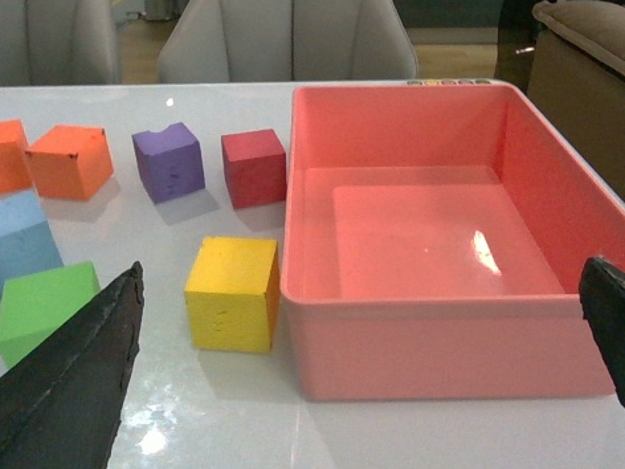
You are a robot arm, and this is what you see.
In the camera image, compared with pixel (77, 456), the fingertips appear higher.
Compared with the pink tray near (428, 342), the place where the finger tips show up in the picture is higher.
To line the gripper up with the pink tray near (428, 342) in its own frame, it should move 72 mm right and 192 mm down.
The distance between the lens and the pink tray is 325 mm.
